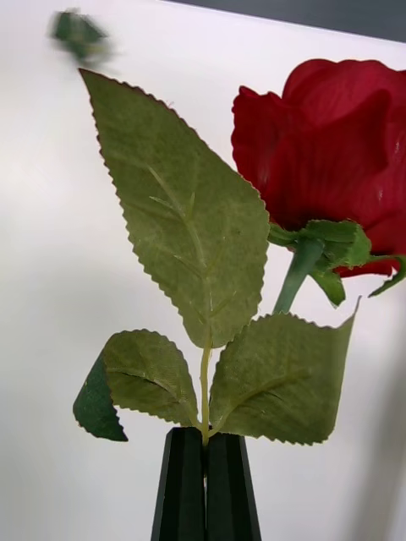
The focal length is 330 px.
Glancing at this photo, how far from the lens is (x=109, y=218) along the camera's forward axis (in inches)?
14.11

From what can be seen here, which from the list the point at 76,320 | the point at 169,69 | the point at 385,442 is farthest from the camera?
the point at 169,69

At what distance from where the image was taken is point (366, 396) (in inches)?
11.72

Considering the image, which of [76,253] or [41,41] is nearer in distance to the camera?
[76,253]

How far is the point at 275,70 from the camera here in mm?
369

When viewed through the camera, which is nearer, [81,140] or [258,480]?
[258,480]

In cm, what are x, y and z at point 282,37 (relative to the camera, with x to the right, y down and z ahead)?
(9.5, -26.8, 37.6)

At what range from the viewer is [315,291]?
0.32m

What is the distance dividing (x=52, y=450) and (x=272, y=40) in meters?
0.50

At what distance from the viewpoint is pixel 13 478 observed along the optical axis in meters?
0.32

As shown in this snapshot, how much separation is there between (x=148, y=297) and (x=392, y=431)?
25.4 cm

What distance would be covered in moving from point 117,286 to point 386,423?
0.28 meters

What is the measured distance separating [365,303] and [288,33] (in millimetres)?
314

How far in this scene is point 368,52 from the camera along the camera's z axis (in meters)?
0.36

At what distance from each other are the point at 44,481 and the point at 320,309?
1.022 feet

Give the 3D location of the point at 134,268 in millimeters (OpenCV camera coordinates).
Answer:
(-66, -3, 345)

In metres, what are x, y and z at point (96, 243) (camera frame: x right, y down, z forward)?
(-0.109, -0.030, 0.354)

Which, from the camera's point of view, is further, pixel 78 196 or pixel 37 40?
pixel 37 40

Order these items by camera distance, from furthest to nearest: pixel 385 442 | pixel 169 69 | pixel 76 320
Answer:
pixel 169 69 > pixel 76 320 > pixel 385 442

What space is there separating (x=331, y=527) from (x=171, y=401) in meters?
0.28

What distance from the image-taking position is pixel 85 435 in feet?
1.05

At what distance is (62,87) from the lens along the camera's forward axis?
39.7 cm

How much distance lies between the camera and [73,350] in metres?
0.34
